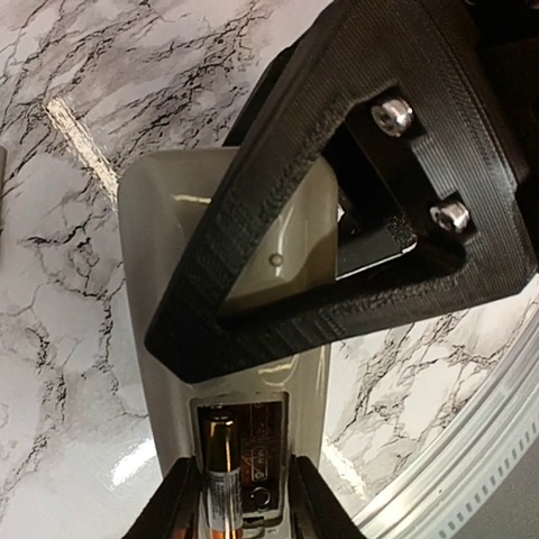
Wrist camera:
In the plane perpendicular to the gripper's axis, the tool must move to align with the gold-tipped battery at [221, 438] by 0.5 cm to the left and 1.3 cm up.
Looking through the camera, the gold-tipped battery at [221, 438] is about 8.9 cm away.
